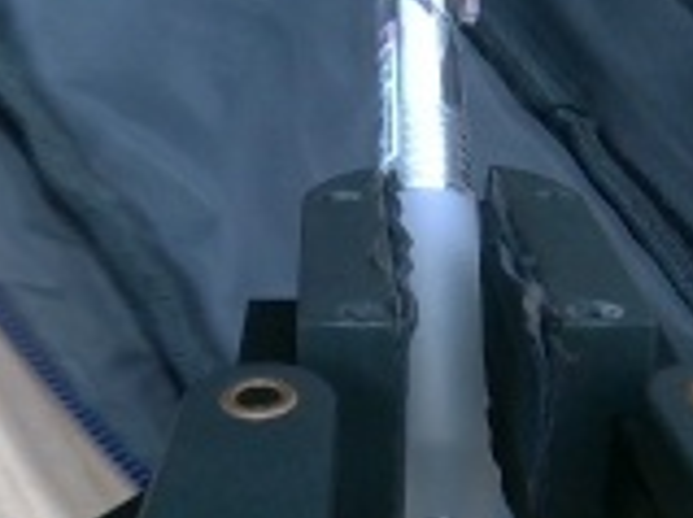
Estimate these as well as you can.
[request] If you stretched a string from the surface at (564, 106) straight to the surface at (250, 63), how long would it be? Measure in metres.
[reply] 0.064 m
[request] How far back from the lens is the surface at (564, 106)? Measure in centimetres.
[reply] 18.6 cm
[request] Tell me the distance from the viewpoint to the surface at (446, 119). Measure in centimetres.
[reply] 10.9 cm
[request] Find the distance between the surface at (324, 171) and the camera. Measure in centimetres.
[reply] 18.5 cm
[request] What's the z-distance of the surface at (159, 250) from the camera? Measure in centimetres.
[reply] 16.6 cm
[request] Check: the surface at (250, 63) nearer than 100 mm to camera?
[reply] no
